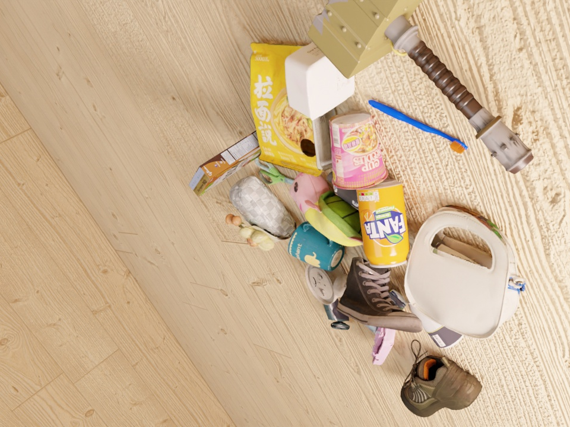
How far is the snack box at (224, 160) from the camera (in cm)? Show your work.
Edge pixels: (190, 187), (258, 143)
True span across the line of sight ≈ 16.6 cm
Span in pixels = √((258 − 190)² + (187 − 143)²) = 81 px
Focal length ≈ 540 px
Distance = focal length × true span ÷ span in pixels = 540 × 16.6 ÷ 81 = 110.7 cm
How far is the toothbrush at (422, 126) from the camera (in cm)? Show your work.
Edge pixels: (369, 99), (465, 150)
True span across the line of sight ≈ 16.5 cm
Span in pixels = √((465 − 369)² + (150 − 99)²) = 109 px
Distance = focal length × true span ÷ span in pixels = 540 × 16.5 ÷ 109 = 81.7 cm
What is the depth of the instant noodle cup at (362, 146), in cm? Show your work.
Edge pixels: (358, 112), (358, 189)
True span across the line of sight ≈ 12.8 cm
Span in pixels = 189 − 112 = 77 px
Distance = focal length × true span ÷ span in pixels = 540 × 12.8 ÷ 77 = 89.8 cm
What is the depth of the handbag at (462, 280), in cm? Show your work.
Edge pixels: (463, 207), (463, 335)
True span across the line of sight ≈ 21.1 cm
Span in pixels = 335 − 207 = 128 px
Distance = focal length × true span ÷ span in pixels = 540 × 21.1 ÷ 128 = 89.0 cm
